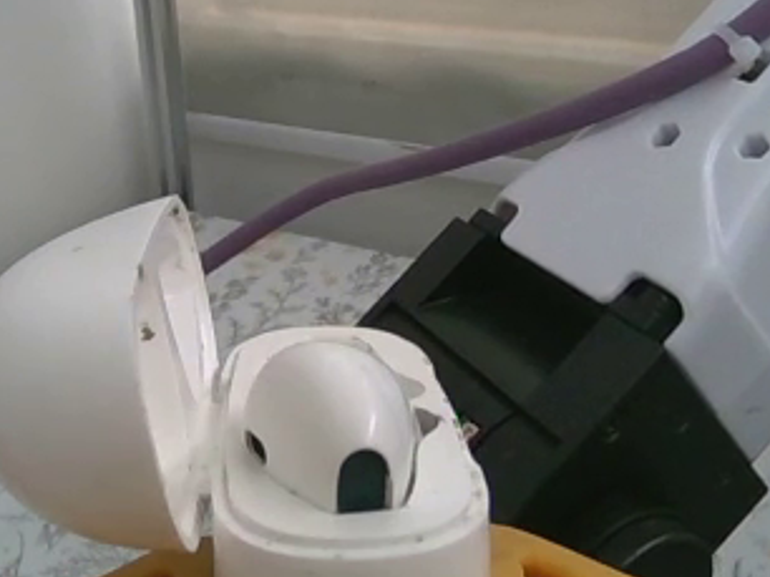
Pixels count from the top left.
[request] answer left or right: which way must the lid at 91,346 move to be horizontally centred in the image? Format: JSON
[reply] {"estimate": "right"}
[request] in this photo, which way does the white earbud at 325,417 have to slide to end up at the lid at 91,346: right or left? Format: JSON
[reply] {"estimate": "left"}
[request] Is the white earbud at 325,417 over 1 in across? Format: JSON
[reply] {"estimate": false}
